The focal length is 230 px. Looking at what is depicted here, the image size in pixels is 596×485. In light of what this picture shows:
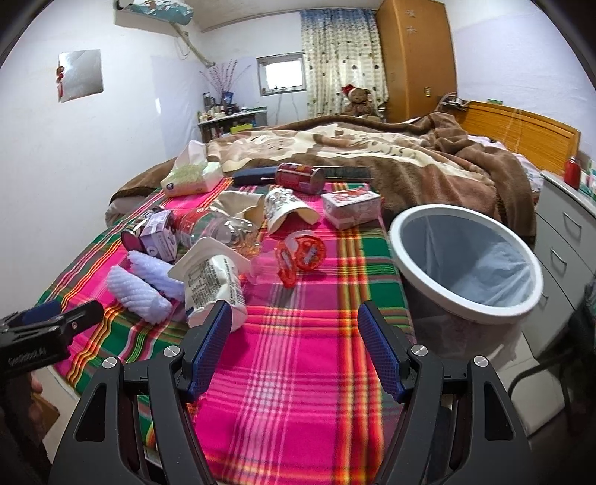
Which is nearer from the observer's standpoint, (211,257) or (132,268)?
(211,257)

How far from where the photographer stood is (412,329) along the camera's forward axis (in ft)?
0.559

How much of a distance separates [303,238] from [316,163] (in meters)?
0.504

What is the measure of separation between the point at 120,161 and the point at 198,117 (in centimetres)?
128.2

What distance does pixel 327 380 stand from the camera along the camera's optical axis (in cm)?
14.3

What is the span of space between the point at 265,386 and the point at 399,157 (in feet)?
2.625

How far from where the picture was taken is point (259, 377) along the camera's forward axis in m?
0.150

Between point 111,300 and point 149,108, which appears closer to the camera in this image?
point 111,300

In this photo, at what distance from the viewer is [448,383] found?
0.057m

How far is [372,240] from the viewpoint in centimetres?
27.8

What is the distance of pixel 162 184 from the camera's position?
49.4 cm

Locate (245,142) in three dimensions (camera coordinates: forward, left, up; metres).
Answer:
(1.346, 0.299, 0.676)

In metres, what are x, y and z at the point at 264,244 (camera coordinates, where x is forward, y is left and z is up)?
(0.295, 0.035, 0.004)

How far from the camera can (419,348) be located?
0.235 feet

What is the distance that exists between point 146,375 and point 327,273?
0.661 feet

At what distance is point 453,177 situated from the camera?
0.613 m

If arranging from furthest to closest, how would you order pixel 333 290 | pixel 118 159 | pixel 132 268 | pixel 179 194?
pixel 118 159 → pixel 179 194 → pixel 132 268 → pixel 333 290

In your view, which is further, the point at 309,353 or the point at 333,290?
the point at 333,290

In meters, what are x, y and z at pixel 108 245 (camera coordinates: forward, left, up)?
(0.351, 0.365, 0.004)

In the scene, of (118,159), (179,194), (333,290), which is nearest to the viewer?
(333,290)

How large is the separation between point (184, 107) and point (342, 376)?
2638mm

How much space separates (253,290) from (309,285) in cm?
5.7

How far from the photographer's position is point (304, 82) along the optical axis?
223.0cm
